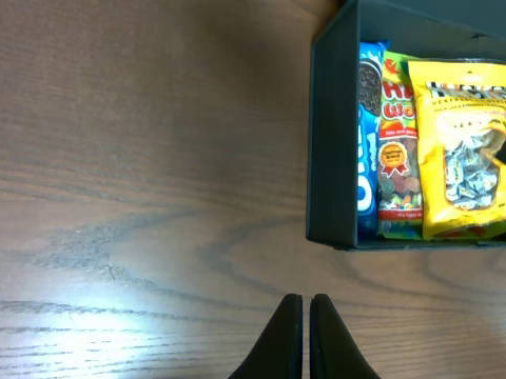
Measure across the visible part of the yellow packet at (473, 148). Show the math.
Physical size ≈ 15.2 cm
Endpoints: (466, 61), (480, 224)
Size in the image = √((480 − 466)² + (224 − 61)²) = 164 px
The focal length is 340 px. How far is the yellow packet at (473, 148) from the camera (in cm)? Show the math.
Depth = focal length × physical size / size in the image = 340 × 15.2 / 164 = 31.5 cm
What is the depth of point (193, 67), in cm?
27.7
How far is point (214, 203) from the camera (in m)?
0.278
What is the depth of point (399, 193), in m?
0.302
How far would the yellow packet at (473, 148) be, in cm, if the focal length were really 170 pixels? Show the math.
Depth = focal length × physical size / size in the image = 170 × 15.2 / 164 = 15.8 cm
